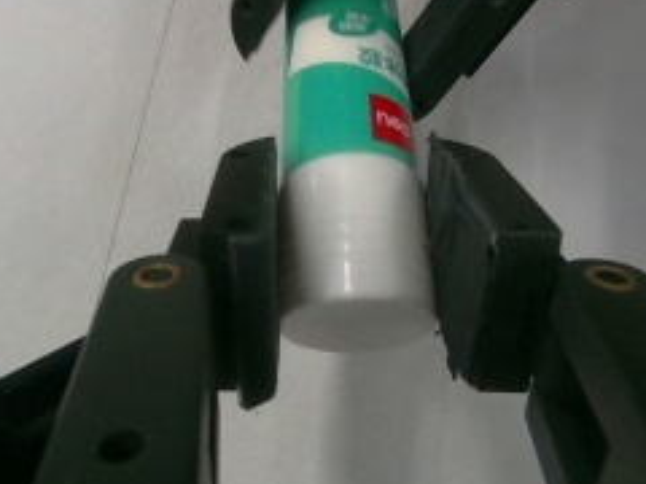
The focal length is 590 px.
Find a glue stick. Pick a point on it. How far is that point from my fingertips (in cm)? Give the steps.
Where the fingertips would meet: pixel (337, 219), depth: about 10.8 cm
Glue stick: pixel (356, 305), depth: about 8.1 cm
Ahead = object depth - fingertip depth = 8.1 - 10.8 = -2.7 cm
Right of the fingertips: about 0.1 cm
Down from the fingertips: about 1.3 cm
Distance = sqrt(ahead^2 + right^2 + down^2) = sqrt((-2.7)^2 + 0.1^2 + 1.3^2) = 3.0 cm
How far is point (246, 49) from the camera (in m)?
0.125
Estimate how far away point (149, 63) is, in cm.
17.6
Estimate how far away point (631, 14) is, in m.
0.164
